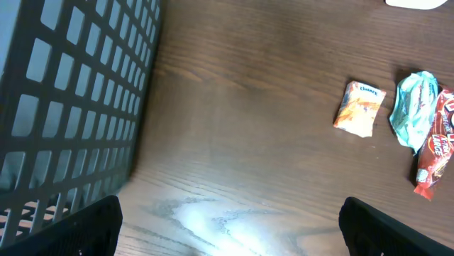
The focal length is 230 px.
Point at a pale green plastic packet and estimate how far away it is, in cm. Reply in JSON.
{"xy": [412, 116], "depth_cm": 32.7}
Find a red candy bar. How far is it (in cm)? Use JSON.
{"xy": [437, 149], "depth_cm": 33.6}
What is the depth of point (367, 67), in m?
0.375
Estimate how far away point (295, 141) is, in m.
0.370
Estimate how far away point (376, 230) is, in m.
0.074
